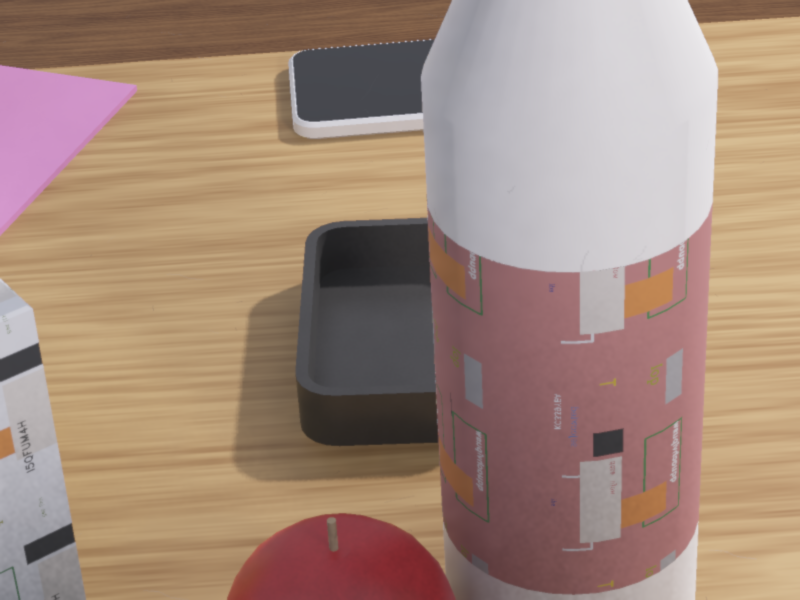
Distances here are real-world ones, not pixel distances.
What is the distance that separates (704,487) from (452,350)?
15.7 cm

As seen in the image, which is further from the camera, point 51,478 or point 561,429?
point 561,429

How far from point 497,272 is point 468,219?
16 millimetres

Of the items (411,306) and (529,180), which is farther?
(411,306)

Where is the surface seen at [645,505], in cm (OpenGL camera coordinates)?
(6.8, -5.7, -57.2)

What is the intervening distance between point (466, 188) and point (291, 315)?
0.855ft

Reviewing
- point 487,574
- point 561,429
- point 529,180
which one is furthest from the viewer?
point 487,574

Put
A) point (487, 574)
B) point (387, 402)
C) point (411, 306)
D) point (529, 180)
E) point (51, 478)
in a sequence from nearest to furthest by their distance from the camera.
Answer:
point (51, 478) → point (529, 180) → point (487, 574) → point (387, 402) → point (411, 306)

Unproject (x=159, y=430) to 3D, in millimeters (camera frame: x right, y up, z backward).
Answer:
(-84, -45, -720)

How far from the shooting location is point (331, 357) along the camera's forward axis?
745 millimetres

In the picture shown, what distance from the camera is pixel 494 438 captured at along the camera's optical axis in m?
0.561

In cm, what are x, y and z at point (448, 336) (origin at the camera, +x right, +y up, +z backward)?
(1.3, -1.0, -55.8)

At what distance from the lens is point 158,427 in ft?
2.366

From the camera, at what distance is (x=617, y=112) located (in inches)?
19.69

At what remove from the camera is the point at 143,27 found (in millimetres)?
2719

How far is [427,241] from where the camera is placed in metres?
0.785

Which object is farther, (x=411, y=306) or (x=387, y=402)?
(x=411, y=306)

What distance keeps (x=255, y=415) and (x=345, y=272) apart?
0.289ft

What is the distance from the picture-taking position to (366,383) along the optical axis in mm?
731

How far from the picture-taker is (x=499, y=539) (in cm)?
58.1

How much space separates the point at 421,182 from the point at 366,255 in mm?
69

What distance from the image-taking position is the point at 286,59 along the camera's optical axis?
93.9 centimetres

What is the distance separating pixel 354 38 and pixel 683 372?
2.142m
